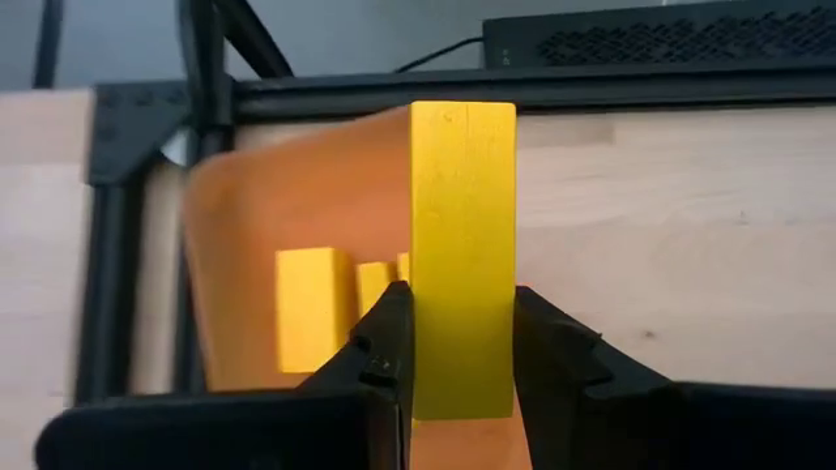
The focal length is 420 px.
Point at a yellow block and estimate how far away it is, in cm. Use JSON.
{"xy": [464, 235], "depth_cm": 9.4}
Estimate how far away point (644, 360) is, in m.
0.222
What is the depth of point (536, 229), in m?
0.237
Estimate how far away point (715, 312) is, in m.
0.223
